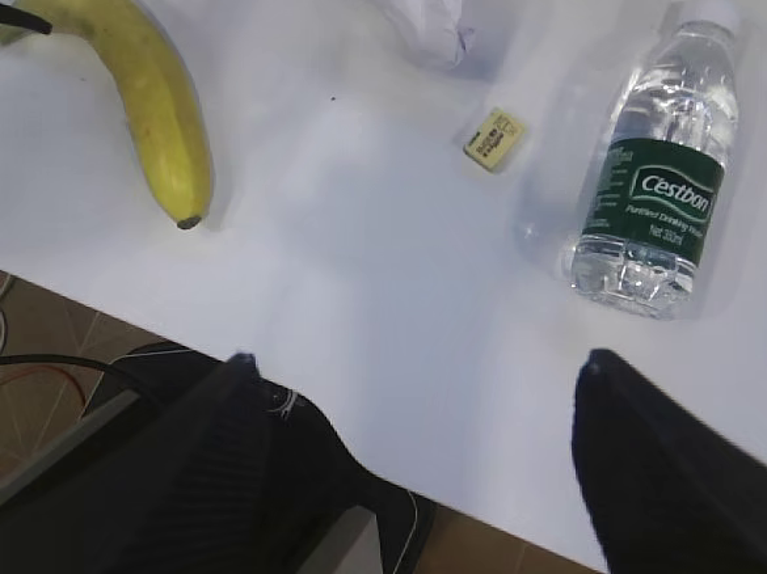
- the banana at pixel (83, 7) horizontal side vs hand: Left.
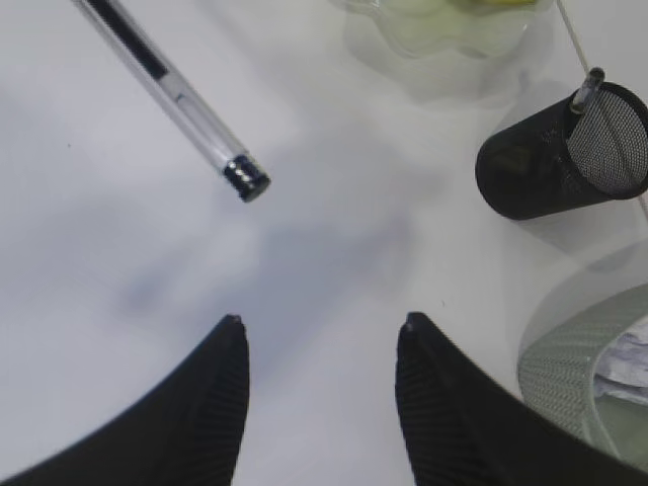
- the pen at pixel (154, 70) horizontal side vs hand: Left.
